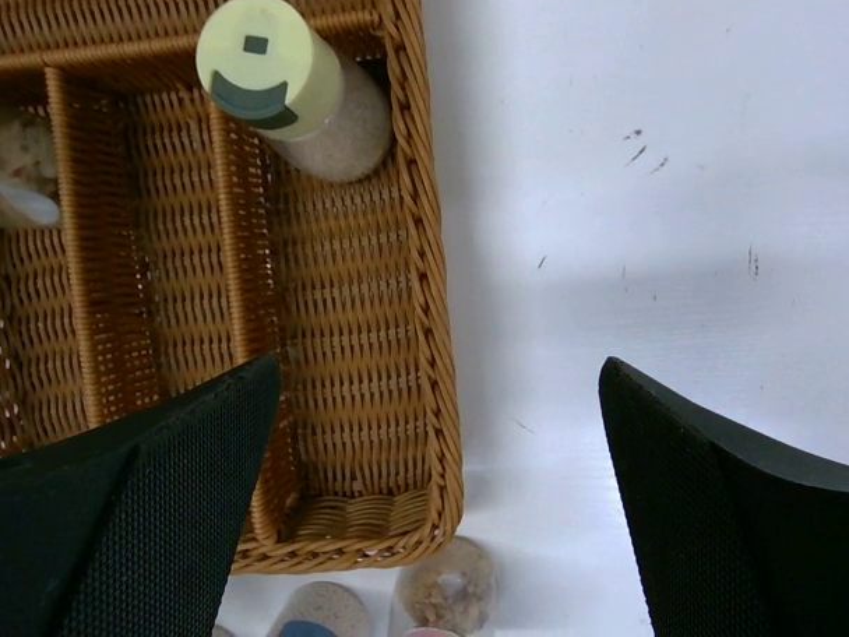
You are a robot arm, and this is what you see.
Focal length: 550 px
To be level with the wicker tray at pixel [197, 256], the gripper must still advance 14.5 centimetres.
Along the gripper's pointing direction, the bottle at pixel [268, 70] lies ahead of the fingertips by 11.5 centimetres.
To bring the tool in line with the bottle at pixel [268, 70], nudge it left.
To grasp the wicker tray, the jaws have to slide left.
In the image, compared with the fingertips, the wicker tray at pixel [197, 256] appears higher.
